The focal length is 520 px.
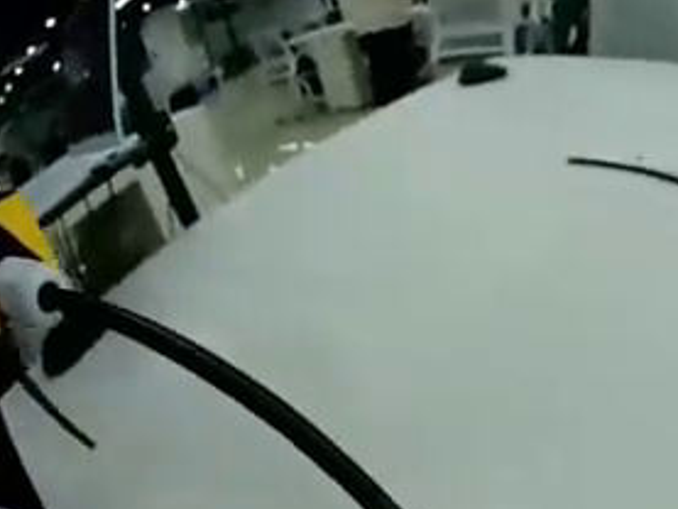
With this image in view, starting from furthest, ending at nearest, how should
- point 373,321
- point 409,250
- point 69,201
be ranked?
1. point 69,201
2. point 409,250
3. point 373,321

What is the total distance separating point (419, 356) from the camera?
1.068ft

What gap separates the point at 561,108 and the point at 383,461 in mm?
629

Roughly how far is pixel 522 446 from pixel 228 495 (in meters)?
0.17

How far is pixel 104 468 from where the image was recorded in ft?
1.11

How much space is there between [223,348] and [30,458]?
217 mm

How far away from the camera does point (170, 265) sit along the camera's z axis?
61.6 centimetres

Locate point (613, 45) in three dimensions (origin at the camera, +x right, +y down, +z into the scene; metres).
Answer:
(0.577, -0.514, 1.005)

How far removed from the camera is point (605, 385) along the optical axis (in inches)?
9.88

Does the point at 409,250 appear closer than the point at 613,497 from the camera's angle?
No

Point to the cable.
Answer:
(314, 444)

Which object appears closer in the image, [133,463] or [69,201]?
[133,463]

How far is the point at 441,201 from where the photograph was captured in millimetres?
514

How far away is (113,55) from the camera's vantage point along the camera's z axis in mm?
584

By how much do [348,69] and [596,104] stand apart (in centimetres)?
373.2

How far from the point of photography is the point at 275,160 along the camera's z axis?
152.11 inches

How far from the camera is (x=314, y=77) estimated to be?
15.161 feet

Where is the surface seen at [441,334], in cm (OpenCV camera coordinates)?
(6.8, 5.3, 33.7)
